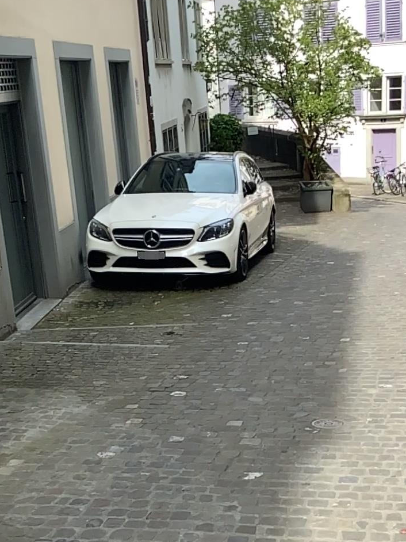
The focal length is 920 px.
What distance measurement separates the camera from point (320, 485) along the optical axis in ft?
13.2

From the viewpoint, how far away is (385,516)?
143 inches

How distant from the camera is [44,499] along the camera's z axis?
13.1ft

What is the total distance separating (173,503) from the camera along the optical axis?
3.88 m

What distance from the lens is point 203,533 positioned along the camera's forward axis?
3.55 m
